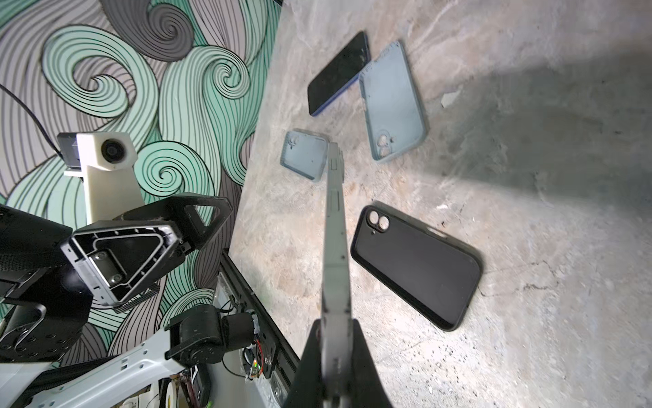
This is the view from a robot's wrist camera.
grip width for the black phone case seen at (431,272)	3.0 inches.
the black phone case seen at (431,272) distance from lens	9.4 inches.
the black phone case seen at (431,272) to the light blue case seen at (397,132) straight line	6.5 inches.
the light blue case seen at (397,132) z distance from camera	11.7 inches.
